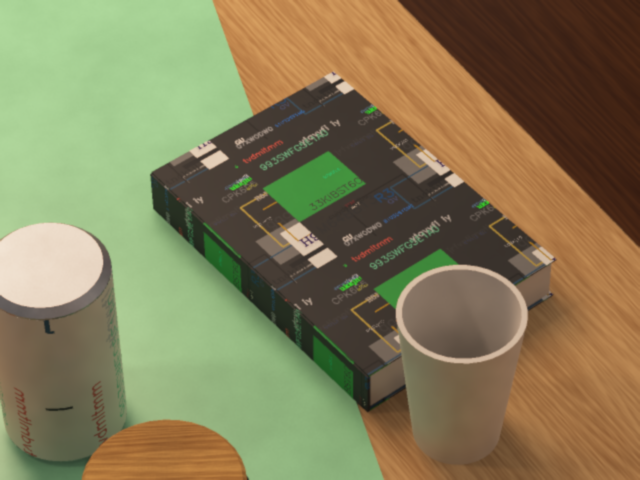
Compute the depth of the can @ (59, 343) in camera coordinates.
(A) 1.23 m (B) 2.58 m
A
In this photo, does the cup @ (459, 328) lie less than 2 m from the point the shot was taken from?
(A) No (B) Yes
B
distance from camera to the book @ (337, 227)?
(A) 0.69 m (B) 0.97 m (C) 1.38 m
C
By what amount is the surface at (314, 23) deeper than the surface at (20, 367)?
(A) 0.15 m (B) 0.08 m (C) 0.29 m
C
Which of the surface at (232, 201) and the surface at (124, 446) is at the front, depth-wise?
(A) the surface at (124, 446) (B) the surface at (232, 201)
A
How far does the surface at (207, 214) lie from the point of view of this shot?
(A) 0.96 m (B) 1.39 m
B
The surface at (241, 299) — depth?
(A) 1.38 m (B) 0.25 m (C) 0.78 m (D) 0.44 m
A
